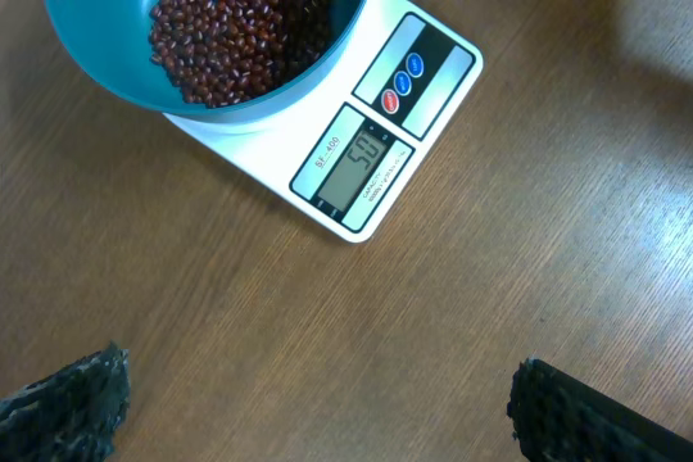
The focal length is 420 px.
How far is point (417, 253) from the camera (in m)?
0.281
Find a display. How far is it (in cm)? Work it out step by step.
Pixel: (361, 158)
Edge pixels: (330, 202), (375, 137)
Size in pixels = √((375 - 330)² + (202 - 137)²) = 79 px
Actual size ≈ 5.2 cm
Distance = focal length × actual size / size in pixels = 420 × 5.2 / 79 = 27.6 cm
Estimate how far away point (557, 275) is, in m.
0.272
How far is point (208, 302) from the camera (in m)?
0.291
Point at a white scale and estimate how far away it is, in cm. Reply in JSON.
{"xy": [335, 152], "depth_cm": 27.1}
